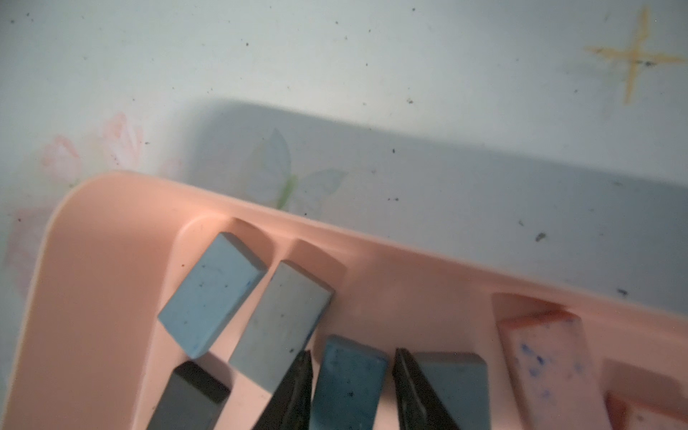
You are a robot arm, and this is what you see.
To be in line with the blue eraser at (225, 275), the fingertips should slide 0.05 m to the left.
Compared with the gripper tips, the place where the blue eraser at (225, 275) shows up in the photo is higher.
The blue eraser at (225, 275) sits 0.10 m from the camera.
